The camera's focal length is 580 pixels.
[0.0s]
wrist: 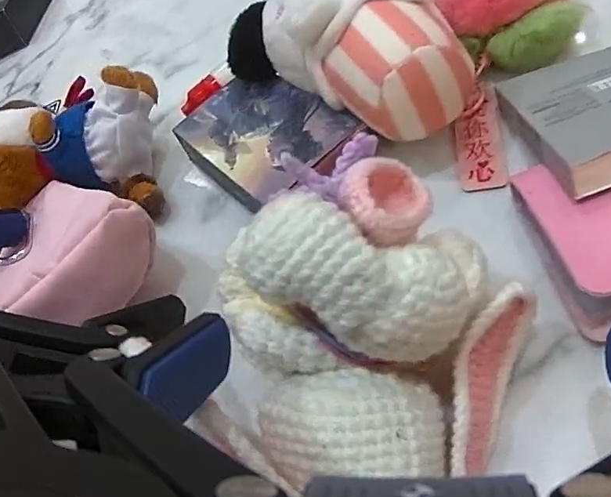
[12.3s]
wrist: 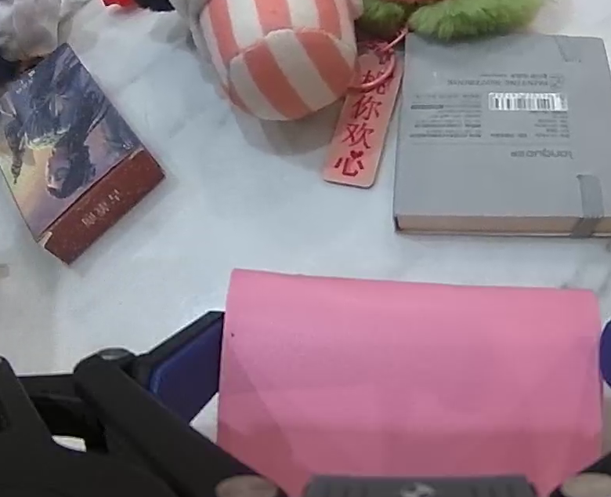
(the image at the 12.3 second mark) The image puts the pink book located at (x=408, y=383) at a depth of 121 mm.
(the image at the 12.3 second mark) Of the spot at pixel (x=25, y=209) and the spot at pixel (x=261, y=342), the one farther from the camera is the spot at pixel (x=25, y=209).
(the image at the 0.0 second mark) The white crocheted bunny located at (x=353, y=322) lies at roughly 142 mm from the camera.
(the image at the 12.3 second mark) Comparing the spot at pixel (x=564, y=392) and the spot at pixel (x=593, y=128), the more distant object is the spot at pixel (x=593, y=128).
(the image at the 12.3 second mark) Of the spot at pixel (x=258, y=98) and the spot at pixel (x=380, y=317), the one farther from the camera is the spot at pixel (x=258, y=98).
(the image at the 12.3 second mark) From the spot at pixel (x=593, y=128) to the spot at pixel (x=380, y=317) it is 114 mm.
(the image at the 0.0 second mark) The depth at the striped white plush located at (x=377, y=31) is 203 mm.
